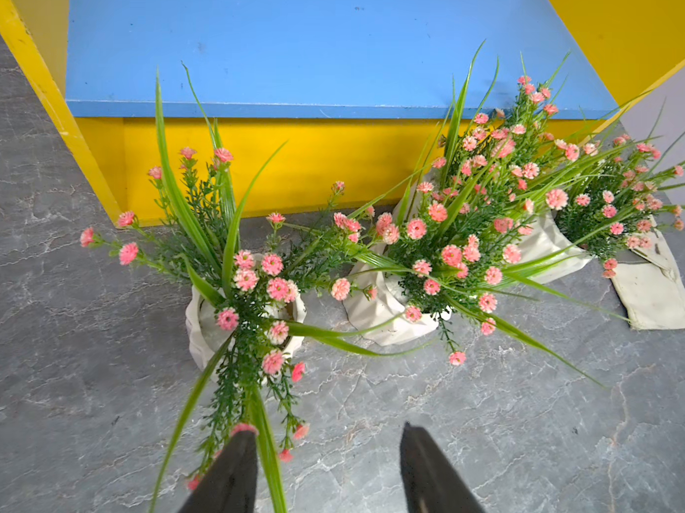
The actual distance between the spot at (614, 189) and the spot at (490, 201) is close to 7.2 inches.
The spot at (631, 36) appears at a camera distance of 13.9 inches.
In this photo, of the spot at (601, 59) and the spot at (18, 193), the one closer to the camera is the spot at (18, 193).
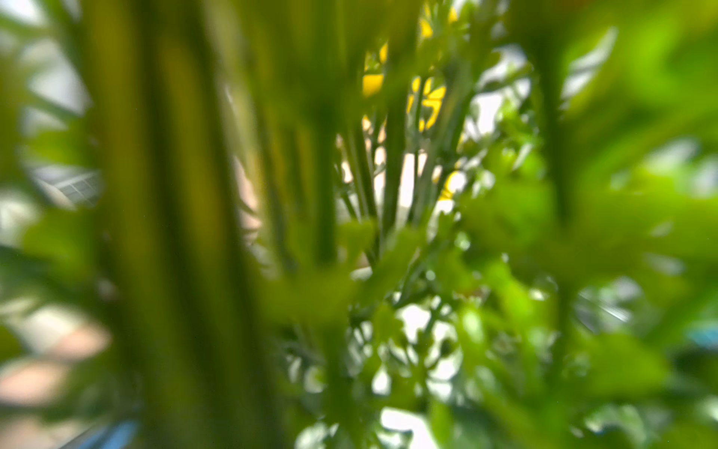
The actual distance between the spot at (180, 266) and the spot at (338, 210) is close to 1.1 inches.
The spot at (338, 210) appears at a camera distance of 2.0 inches.
